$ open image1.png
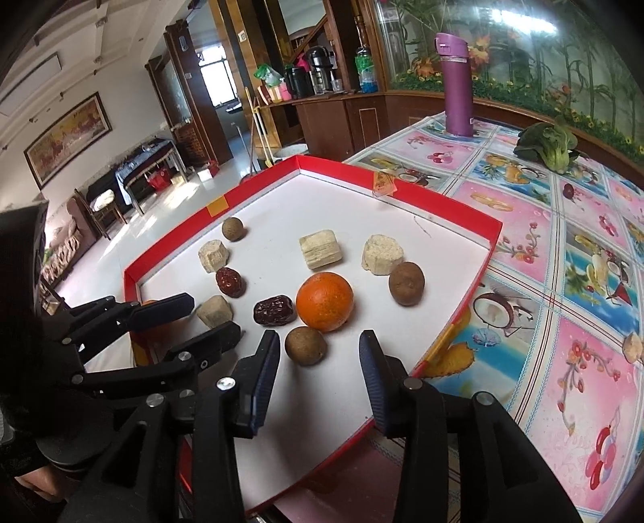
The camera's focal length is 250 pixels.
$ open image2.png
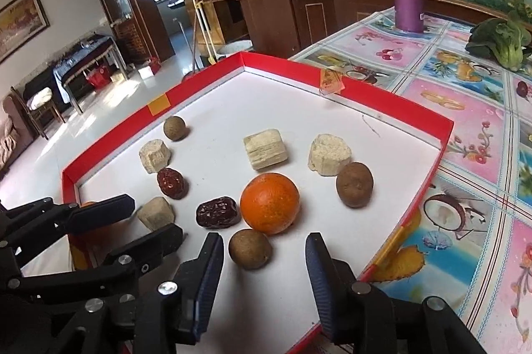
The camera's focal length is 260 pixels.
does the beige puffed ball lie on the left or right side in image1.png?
left
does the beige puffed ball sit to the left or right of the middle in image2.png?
left
